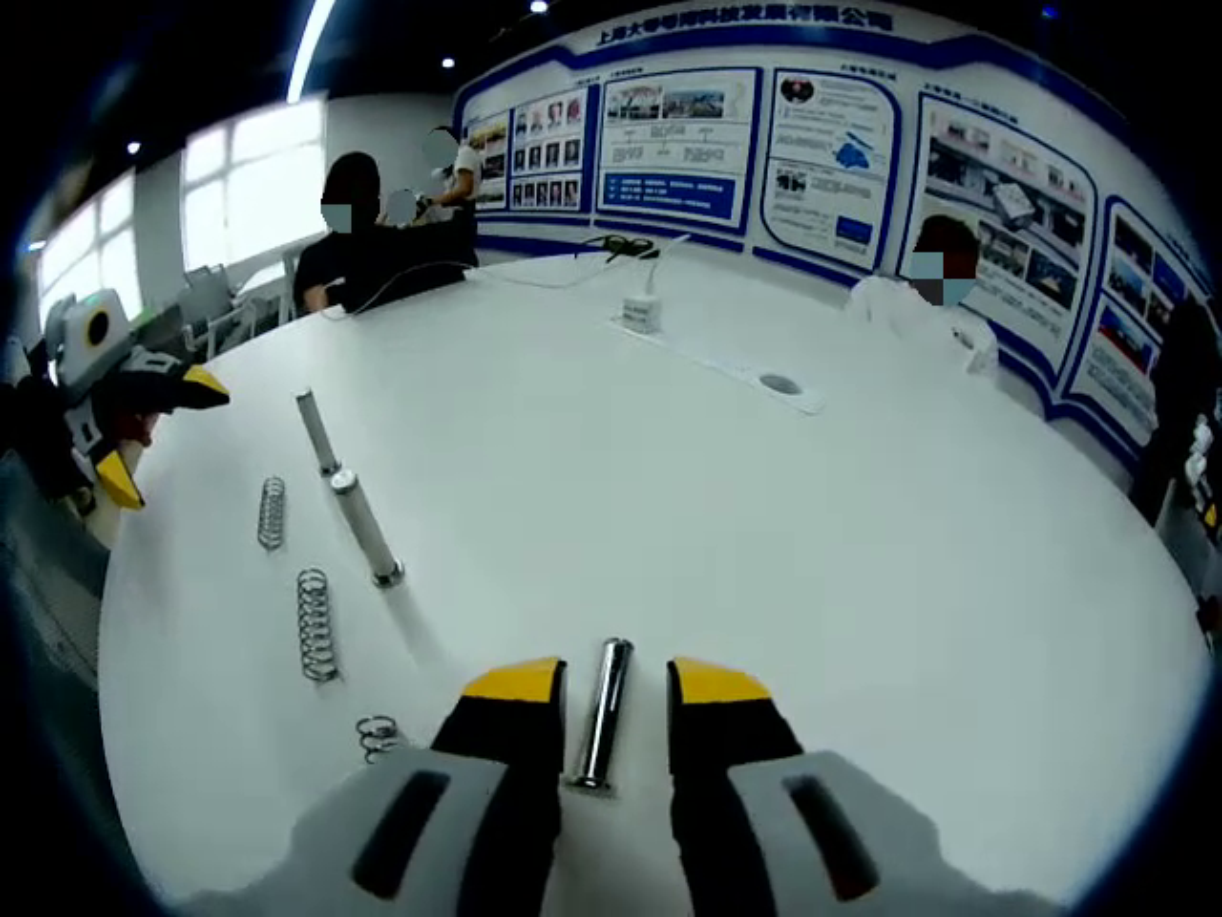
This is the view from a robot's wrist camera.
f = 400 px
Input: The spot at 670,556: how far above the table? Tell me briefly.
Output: Its height is 0.0 centimeters.
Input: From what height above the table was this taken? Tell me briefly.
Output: The camera is at 14.3 centimeters.
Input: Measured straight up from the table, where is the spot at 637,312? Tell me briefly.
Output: It's 2.6 centimeters up.
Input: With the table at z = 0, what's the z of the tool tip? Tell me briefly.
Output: The tips are 1.7 centimeters up.
